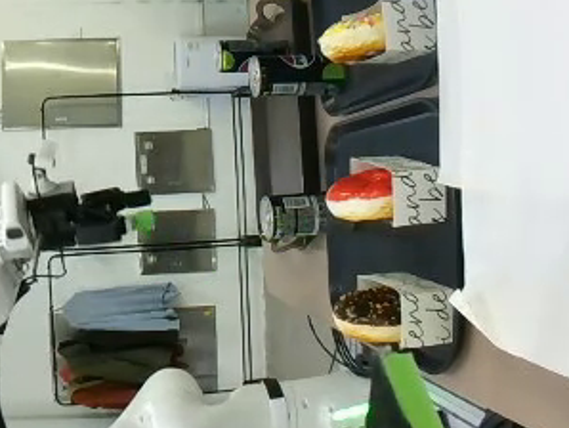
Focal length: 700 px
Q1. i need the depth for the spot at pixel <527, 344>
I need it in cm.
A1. 48.6 centimeters.

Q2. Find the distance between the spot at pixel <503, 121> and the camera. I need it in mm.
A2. 476 millimeters.

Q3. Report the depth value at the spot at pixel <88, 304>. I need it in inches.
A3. 171.9 inches.

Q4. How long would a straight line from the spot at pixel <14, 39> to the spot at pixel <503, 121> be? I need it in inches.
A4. 169.2 inches.

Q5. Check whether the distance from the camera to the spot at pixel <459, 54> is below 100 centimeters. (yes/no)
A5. Yes.

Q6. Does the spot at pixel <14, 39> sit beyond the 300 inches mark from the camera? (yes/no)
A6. No.

